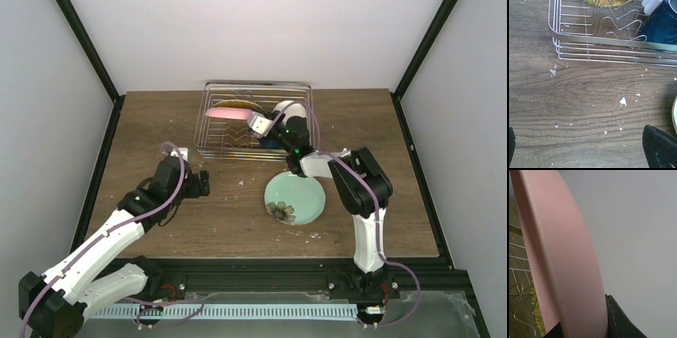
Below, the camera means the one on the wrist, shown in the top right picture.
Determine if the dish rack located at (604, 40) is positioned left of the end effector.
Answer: no
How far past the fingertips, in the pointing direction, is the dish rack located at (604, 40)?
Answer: about 15.8 cm
